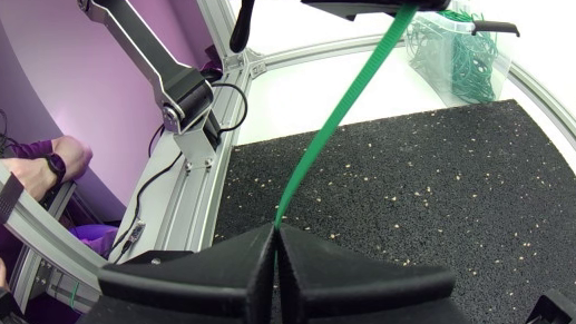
- Report the depth value at the surface at (374, 79). I need it in inches. No need to be exact. Spell it out.
- Twenty-one inches
- Can you tell how far the surface at (360, 170) is from the camera in inches? No need to be exact. Spell it out.
- Fourteen inches
- Is the surface at (184, 54) at less than 200 inches from the camera? Write 1 for yes and 0 for no.
- 1
- Is it the case that the surface at (371, 48) lies farther from the camera than the surface at (116, 113)? Write 1 for yes and 0 for no.
- 0
- what is distance of the surface at (447, 51) to the camera
I need it in inches. No need to be exact. Spell it out.
- Thirteen inches
